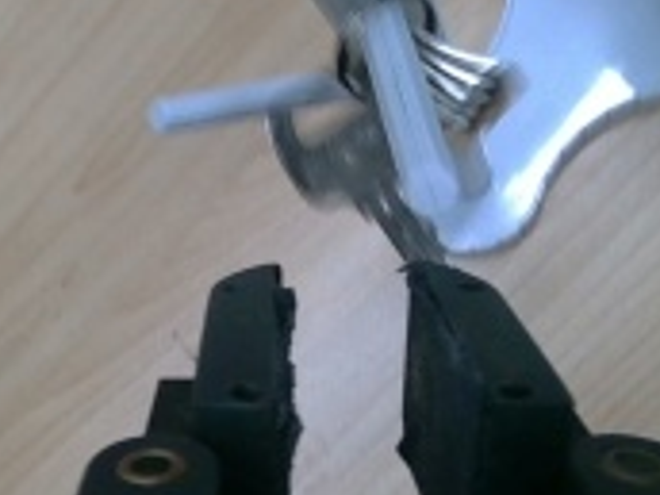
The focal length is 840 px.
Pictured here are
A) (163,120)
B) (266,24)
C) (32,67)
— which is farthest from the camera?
(32,67)

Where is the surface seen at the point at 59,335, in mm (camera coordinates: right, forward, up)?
(-121, 362, -39)

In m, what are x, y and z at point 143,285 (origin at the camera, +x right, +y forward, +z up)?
(-0.081, 0.355, -0.017)

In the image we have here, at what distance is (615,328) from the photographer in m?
0.309

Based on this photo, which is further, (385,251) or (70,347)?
(70,347)

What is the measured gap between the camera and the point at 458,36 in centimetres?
33.5

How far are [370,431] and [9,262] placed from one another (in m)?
0.181

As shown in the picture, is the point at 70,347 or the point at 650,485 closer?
the point at 650,485

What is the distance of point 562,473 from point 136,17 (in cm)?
33.6

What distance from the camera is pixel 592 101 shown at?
0.307 metres

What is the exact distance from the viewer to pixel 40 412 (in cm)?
36.0

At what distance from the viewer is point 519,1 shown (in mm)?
318

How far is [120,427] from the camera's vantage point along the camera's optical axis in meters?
0.350

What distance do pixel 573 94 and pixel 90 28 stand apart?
211 millimetres

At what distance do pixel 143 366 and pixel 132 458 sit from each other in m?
0.288

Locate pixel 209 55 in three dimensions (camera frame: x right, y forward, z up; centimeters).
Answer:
(-5.3, 35.9, 8.2)

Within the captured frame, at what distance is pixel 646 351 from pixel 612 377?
15 mm

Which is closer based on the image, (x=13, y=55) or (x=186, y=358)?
(x=186, y=358)

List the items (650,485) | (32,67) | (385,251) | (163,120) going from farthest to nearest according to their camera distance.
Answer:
1. (32,67)
2. (385,251)
3. (163,120)
4. (650,485)

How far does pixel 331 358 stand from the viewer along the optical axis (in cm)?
33.2

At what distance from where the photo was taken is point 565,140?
0.308m

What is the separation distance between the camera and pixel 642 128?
1.034 ft

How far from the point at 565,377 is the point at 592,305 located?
2.8cm
